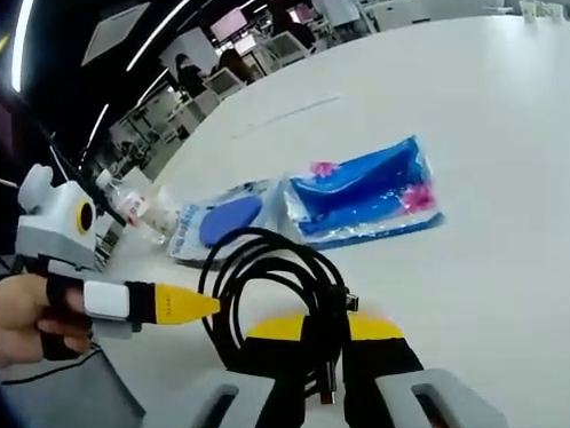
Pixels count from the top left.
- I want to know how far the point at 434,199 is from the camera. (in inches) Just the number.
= 6.7
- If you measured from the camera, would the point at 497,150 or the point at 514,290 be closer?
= point at 514,290
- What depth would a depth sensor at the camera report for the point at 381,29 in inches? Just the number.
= 80.0
